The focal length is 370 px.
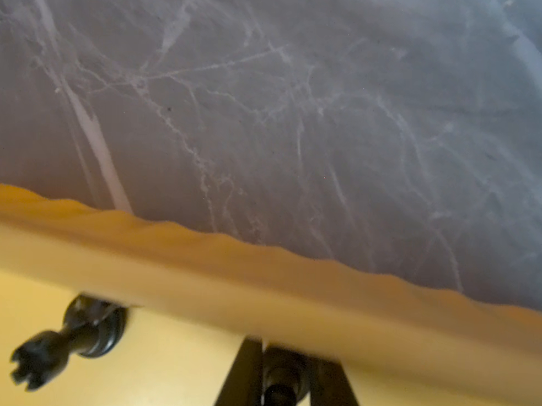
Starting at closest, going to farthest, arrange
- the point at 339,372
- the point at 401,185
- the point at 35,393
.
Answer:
the point at 339,372, the point at 401,185, the point at 35,393

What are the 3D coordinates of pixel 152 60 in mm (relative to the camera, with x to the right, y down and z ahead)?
(-37, -42, 114)

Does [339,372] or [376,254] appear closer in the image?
[339,372]

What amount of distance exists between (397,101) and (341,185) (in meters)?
0.03

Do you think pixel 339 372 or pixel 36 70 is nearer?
pixel 339 372

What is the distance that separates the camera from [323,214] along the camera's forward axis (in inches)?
4.41

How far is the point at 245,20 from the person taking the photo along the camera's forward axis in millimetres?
108

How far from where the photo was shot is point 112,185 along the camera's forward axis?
121 millimetres

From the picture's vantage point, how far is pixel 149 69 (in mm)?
115

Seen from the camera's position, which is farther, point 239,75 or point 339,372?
point 239,75

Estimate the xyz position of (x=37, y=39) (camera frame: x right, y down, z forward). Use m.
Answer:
(-0.076, -0.051, 0.119)

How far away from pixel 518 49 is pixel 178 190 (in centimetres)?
10.7

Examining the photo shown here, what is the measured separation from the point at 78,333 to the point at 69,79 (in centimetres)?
7.2

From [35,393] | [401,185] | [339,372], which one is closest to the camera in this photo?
[339,372]

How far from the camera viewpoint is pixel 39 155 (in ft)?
0.41

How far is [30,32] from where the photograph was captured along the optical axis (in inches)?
4.69

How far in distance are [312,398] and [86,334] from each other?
6.4cm

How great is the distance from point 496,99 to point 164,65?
9.9 cm

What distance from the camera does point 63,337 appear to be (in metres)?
0.10

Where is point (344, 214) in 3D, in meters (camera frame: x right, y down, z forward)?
(0.022, 0.002, 0.111)

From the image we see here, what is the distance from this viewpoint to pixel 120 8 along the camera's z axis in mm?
114

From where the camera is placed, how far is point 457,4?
0.10 metres

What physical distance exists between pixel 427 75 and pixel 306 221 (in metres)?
0.05
